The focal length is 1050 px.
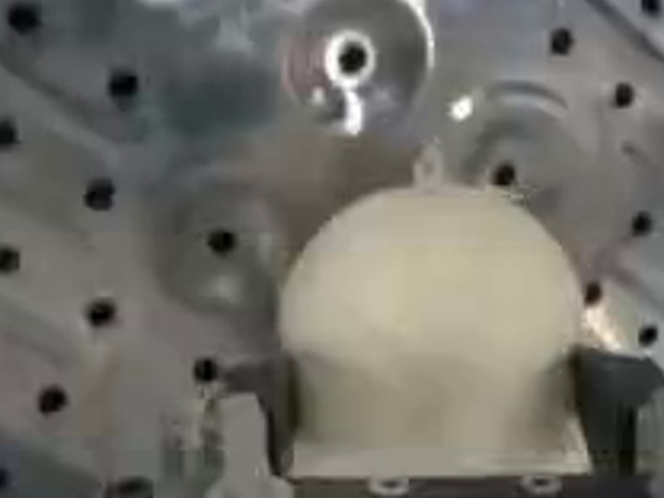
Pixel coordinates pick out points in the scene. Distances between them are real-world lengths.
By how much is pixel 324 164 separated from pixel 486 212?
0.170 feet

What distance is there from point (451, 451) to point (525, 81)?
0.322 ft

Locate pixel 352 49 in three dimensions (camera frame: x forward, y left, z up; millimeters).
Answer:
(236, -5, 46)

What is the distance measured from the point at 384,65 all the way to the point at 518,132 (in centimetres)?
4.0

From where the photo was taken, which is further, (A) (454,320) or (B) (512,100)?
(B) (512,100)

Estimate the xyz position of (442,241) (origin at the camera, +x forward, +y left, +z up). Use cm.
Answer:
(19.9, -2.1, 0.2)

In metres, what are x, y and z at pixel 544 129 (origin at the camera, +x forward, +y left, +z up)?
(0.257, -0.053, 0.030)

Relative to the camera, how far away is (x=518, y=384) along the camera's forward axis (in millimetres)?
198

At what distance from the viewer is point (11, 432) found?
241 millimetres

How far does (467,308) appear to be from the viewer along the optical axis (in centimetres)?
19.6

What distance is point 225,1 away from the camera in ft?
0.73

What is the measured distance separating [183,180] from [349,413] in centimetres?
6.8

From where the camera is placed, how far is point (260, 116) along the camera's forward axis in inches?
9.22

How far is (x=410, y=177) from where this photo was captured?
250 mm

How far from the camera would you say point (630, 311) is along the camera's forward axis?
281 mm

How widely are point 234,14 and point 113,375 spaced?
8.7cm

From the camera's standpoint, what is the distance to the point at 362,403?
19.9cm

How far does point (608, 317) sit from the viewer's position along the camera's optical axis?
27.8 cm
